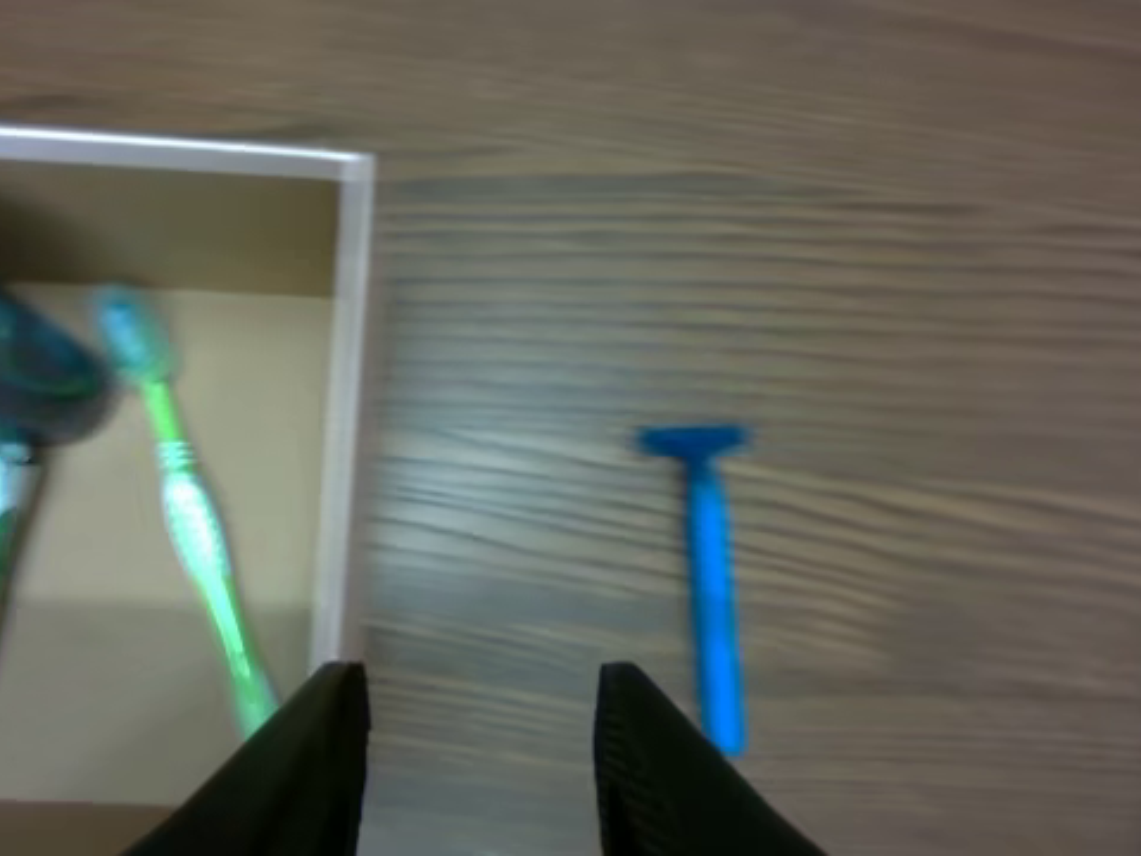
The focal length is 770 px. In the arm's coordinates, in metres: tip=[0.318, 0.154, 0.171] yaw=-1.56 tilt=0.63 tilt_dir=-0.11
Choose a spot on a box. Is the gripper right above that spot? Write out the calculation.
Box: pixel (227, 224)
Where the gripper would land: (423, 624)
Offset right in the picture ≈ -0.063 m
Offset up in the picture ≈ 0.121 m
Picture right, in the arm's axes = (cos(yaw), sin(yaw)) = (cos(-1.56), sin(-1.56)) = (0.011, -1.000)
Picture up, in the arm's axes = (-sin(yaw), cos(yaw)) = (1.000, 0.011)
Move = offset right × picture right + offset up × picture up = -0.063 × (0.011, -1.000) + 0.121 × (1.000, 0.011) = (0.120, 0.064) m
Goal = tip + move = (0.318, 0.154) + (0.120, 0.064) = (0.438, 0.218) m
Distance to move = √(0.120² + 0.064²) = 0.136 m
Lined up (within 0.02 m)? 0.136 ≥ 0.02, so no
